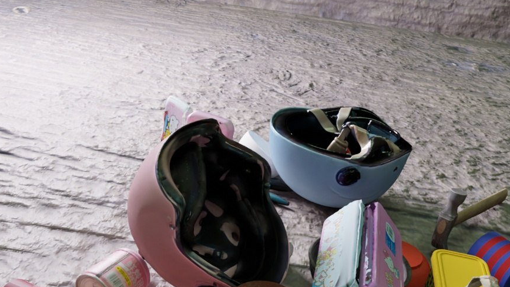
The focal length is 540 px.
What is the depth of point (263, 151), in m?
1.045
